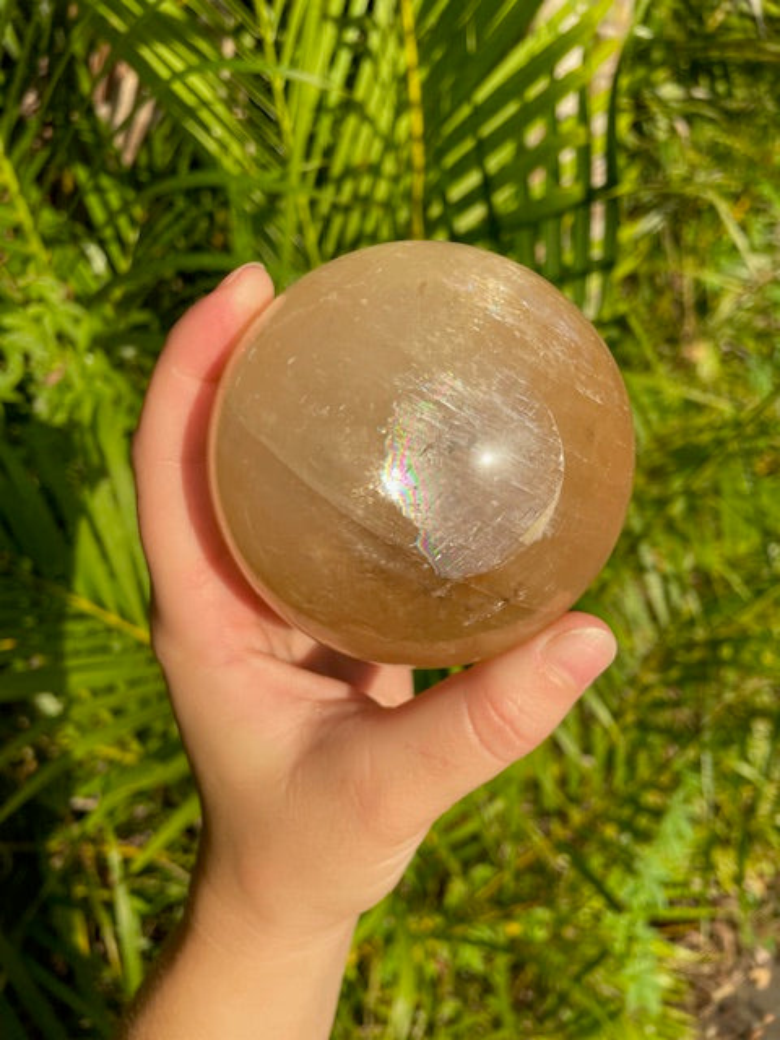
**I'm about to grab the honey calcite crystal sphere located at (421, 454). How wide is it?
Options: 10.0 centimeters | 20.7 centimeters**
10.0 centimeters

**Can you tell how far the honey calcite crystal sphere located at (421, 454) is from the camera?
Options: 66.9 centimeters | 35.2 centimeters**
35.2 centimeters

